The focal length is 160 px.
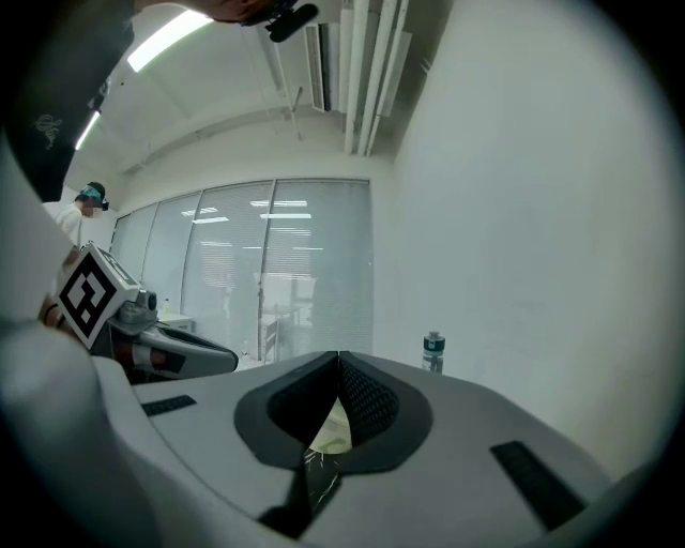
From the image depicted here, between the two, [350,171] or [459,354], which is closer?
[459,354]

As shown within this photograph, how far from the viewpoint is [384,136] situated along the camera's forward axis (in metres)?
1.803

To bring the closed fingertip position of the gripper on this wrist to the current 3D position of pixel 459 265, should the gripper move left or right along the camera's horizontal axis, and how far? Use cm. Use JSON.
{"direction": "right", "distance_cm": 58.5}

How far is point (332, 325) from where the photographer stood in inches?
58.23

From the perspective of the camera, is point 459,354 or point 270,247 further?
point 270,247

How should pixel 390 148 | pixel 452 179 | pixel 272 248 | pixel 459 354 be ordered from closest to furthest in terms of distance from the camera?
pixel 459 354
pixel 452 179
pixel 272 248
pixel 390 148

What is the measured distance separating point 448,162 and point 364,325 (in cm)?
143.5

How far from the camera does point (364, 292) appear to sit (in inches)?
60.06

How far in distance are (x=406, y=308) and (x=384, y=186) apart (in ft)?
4.366

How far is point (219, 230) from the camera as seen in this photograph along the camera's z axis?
1.588 m

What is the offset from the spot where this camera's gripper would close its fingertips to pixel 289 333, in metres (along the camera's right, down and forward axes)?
(-0.503, 0.536, 1.353)

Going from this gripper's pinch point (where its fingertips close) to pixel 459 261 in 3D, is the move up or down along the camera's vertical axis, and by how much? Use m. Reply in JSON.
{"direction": "up", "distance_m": 0.106}

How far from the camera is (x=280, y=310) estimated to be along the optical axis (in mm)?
1484

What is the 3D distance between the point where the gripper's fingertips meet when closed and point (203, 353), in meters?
0.127

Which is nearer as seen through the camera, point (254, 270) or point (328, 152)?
point (254, 270)

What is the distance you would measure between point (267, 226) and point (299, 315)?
99.4cm

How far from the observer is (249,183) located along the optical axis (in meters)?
1.684

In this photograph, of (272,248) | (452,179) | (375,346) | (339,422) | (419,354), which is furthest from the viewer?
(272,248)

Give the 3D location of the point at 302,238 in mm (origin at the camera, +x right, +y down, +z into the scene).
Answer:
(-408, -349, 1598)

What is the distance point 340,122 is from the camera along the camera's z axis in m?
1.810

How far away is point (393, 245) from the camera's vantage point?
1538mm

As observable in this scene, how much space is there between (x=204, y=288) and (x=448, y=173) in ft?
7.837

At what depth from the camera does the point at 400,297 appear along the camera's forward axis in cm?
137.7

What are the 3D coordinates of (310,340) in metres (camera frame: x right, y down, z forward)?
(-0.301, 0.655, 1.457)

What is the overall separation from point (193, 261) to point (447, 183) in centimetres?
253.4

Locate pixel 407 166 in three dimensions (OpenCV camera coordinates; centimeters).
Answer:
(62.2, -101.8, 132.6)

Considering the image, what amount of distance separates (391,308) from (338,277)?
1.884 feet
